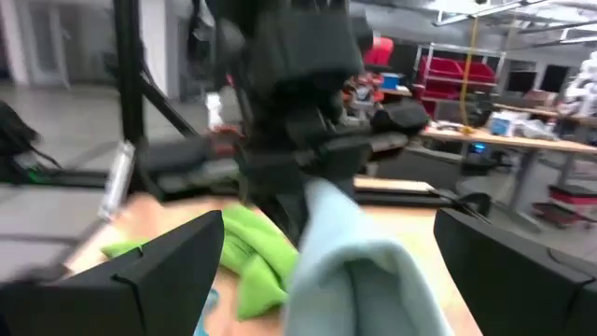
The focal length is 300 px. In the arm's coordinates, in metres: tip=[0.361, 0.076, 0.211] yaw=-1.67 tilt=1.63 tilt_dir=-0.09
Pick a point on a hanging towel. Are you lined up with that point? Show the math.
Hanging towel: at (354, 271)
Spot straight below the gripper: (324, 259)
Error right in the picture ~ 0.014 m
Error up in the picture ~ 0.009 m, ignoring height (the point only appears below the landing spot because of the viewpoint)
Picture right, in the arm's axes = (cos(yaw), sin(yaw)) = (cos(-1.67), sin(-1.67)) = (-0.099, -0.995)
Picture up, in the arm's axes = (-sin(yaw), cos(yaw)) = (0.995, -0.099)
Move = error right * picture right + error up * picture up = 0.014 * (-0.099, -0.995) + 0.009 * (0.995, -0.099) = (0.008, -0.015) m
Target = tip + move = (0.361, 0.076) + (0.008, -0.015) = (0.369, 0.061) m
Length of the move = sqrt(0.008**2 + (-0.015)**2) = 0.017 m
Lined up (within 0.02 m)? 0.017 < 0.02, so yes
